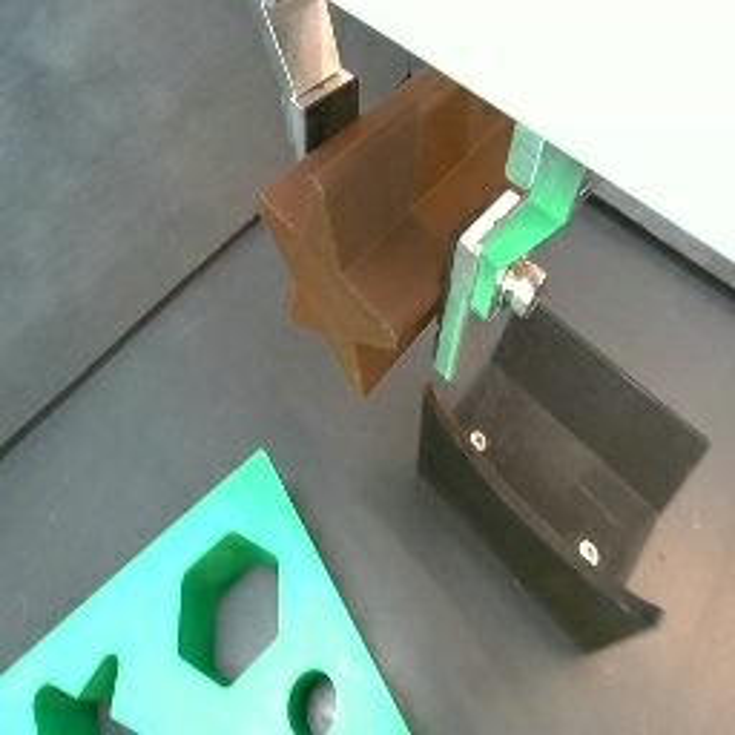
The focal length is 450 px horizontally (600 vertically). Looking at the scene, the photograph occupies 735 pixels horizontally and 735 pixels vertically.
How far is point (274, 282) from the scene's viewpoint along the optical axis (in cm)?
35.4

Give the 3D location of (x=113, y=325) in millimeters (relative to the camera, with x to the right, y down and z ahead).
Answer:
(-182, -25, 332)

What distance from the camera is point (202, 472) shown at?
11.61 inches

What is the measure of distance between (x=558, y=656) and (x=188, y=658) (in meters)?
0.190

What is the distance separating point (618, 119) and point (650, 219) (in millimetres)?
331

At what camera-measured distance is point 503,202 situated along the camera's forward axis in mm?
106

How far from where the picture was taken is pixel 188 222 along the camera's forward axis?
1.150 ft

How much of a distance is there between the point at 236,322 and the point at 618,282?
28.8cm

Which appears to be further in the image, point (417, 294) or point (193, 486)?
point (193, 486)

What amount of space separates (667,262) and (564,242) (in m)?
0.075

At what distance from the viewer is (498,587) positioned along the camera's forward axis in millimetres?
255

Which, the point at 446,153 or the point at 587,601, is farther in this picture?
the point at 587,601

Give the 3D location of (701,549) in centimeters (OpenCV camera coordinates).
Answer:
(19.7, 7.7, 25.5)

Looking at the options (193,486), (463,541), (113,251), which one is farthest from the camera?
(113,251)

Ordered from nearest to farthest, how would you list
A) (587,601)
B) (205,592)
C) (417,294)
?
(417,294) → (587,601) → (205,592)

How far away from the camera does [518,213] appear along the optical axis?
0.101 metres

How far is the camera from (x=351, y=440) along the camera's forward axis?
29.7 cm

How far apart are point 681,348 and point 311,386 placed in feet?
0.843

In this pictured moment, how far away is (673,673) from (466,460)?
0.139 m

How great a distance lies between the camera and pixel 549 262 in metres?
0.345

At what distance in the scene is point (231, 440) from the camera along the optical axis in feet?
0.994

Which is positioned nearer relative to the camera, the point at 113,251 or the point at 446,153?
the point at 446,153

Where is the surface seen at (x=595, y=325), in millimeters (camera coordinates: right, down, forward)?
(169, -24, 319)
